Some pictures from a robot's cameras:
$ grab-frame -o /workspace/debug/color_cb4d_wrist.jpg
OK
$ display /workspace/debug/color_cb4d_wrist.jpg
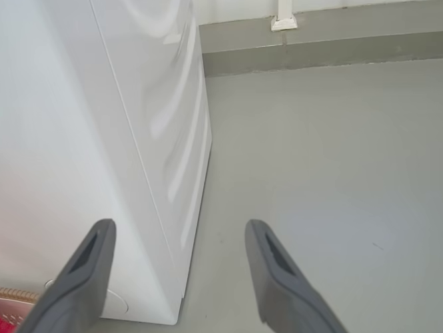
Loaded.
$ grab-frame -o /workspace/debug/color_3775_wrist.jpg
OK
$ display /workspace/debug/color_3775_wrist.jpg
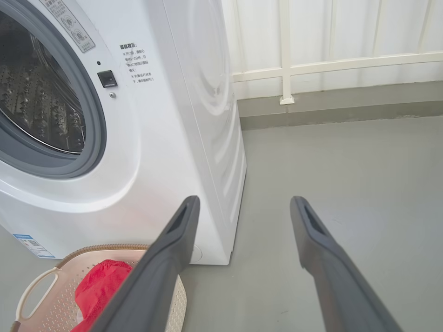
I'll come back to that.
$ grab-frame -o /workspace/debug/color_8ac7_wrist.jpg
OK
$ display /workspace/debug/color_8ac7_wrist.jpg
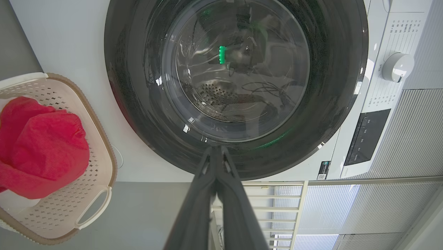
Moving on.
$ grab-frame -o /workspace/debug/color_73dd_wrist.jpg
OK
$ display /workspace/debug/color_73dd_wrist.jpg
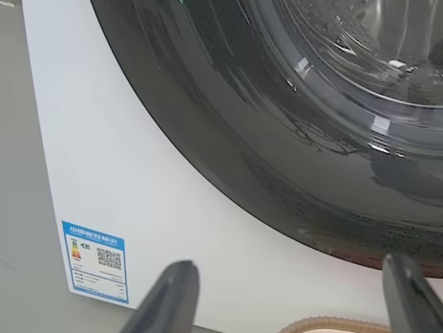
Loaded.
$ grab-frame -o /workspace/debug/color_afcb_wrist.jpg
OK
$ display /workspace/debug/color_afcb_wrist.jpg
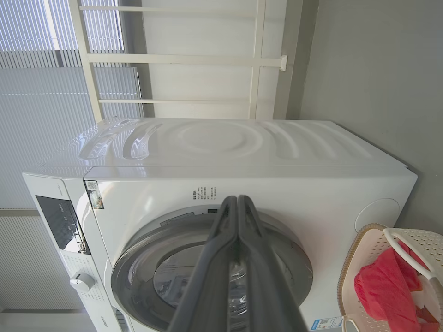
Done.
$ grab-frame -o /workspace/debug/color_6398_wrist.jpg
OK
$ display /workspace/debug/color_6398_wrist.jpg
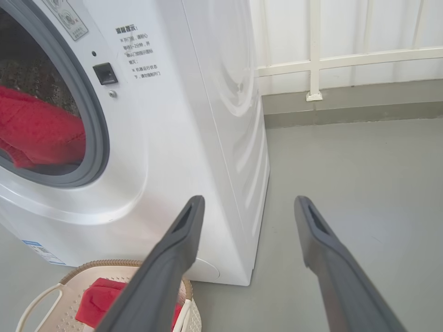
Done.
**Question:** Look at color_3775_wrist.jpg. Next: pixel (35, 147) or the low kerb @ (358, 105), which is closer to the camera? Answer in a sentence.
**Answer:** Comparing pixel (35, 147) and the low kerb @ (358, 105), the smaller distance from the camera belongs to pixel (35, 147).

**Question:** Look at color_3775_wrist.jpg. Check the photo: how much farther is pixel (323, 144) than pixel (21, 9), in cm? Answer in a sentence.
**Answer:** The additional distance from the camera to pixel (323, 144), beyond pixel (21, 9), is 60.1 centimeters.

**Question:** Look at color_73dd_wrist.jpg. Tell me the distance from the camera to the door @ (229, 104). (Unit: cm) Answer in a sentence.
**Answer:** The range from the camera to the door @ (229, 104) is 32.7 centimeters.

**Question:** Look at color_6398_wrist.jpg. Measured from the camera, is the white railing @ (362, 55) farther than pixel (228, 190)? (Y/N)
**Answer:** Y

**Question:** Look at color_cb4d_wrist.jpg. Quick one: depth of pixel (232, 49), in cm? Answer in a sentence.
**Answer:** The distance between the camera and pixel (232, 49) comes out to 88.1 centimeters.

